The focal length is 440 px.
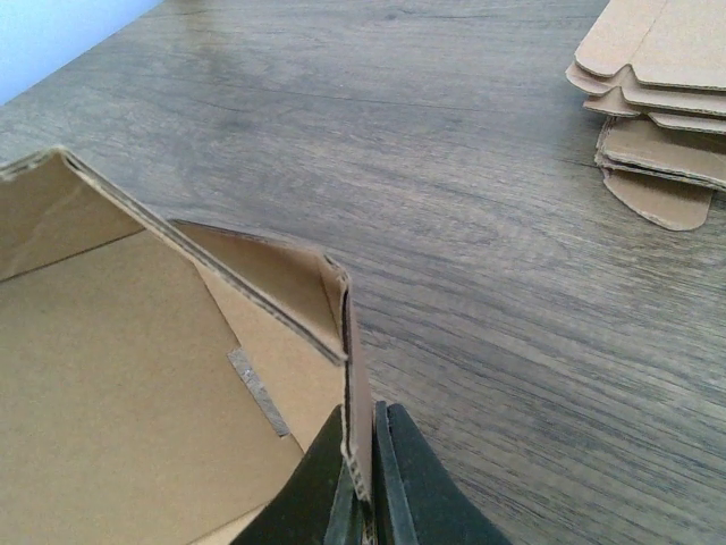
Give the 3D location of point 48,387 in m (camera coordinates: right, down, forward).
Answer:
(-0.091, 0.034, 0.127)

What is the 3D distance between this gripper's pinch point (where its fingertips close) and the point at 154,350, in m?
0.074

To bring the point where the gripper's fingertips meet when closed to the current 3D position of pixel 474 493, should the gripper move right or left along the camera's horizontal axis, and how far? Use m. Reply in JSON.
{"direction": "right", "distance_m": 0.039}

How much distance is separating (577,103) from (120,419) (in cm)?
29.9

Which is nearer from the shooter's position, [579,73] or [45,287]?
[45,287]

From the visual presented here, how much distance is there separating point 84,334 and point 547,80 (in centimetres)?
31.2

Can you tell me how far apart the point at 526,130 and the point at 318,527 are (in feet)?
0.898

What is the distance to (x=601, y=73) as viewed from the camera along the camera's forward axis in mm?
238

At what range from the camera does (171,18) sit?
55.7cm

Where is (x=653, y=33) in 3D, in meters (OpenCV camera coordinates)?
(0.171, -0.140, 0.256)

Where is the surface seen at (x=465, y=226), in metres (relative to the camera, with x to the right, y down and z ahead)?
(0.056, -0.024, 0.236)

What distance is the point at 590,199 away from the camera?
22.9cm

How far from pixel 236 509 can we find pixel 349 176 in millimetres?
198

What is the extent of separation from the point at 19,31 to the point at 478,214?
0.626m

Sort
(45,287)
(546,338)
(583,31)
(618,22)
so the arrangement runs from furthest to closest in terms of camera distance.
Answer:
1. (583,31)
2. (618,22)
3. (546,338)
4. (45,287)

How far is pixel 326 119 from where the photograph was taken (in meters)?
0.332

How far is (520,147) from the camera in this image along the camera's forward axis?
0.266 meters

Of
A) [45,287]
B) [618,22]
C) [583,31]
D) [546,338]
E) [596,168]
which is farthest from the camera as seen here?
[583,31]

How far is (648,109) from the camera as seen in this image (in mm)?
220

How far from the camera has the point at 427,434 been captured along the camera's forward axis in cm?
17.4

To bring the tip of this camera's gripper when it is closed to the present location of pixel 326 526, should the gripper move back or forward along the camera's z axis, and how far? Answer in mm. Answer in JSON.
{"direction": "back", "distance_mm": 41}

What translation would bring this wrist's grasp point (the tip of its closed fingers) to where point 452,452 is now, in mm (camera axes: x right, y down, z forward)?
(33, 34, 72)

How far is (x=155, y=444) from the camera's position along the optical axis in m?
0.139

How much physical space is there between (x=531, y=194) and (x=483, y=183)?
0.090 feet

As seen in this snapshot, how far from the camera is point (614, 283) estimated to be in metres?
0.196

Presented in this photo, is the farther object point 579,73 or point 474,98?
point 474,98
